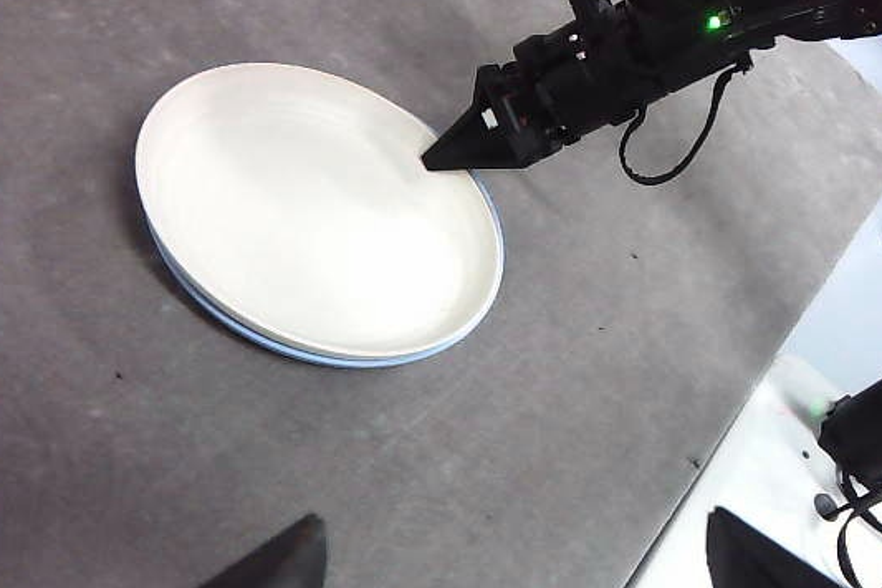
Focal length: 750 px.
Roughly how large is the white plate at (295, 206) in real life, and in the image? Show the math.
True size: about 20.3 cm
Edges: (145, 120), (483, 313)
Size in pixels = sqrt((483 - 145)^2 + (313 - 120)^2) = 389 px
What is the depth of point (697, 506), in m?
0.466
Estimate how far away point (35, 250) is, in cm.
36.6
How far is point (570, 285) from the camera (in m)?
0.514
